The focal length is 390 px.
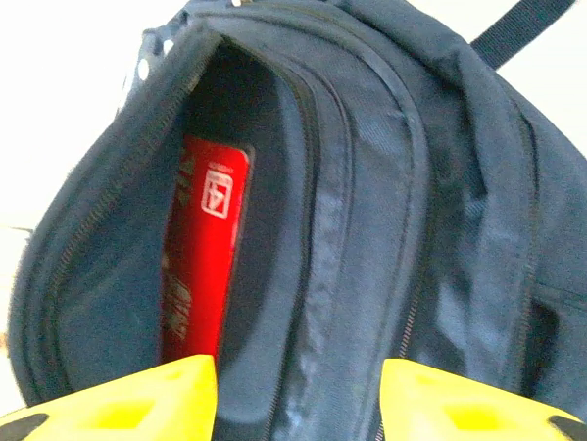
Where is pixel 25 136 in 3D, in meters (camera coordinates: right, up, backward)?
(-0.420, 0.132, -0.606)

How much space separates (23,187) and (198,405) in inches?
32.02

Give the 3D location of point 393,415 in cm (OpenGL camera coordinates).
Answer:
(2.2, -4.2, -8.2)

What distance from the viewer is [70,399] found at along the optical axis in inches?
2.72

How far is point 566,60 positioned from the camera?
0.208 m

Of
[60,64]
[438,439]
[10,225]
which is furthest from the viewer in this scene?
[10,225]

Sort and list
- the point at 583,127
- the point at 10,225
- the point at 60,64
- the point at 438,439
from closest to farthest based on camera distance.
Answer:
the point at 438,439
the point at 583,127
the point at 60,64
the point at 10,225

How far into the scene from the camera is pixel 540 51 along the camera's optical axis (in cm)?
21.7

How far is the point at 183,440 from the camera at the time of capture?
0.071m

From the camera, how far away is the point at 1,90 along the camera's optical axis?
1.709ft

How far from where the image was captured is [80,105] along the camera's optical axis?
0.575 meters

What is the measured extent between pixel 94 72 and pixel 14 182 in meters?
0.323

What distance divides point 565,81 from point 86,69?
54.5cm

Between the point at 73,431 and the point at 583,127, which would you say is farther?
the point at 583,127

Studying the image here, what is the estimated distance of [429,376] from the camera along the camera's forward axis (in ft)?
0.257

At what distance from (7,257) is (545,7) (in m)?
0.954

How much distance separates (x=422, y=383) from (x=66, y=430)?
0.063 m

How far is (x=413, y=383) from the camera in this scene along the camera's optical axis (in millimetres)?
75

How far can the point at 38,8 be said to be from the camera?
1.433ft

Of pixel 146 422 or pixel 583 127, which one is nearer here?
pixel 146 422

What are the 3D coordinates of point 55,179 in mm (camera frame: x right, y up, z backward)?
(-446, 76, -723)

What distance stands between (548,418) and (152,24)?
551 millimetres
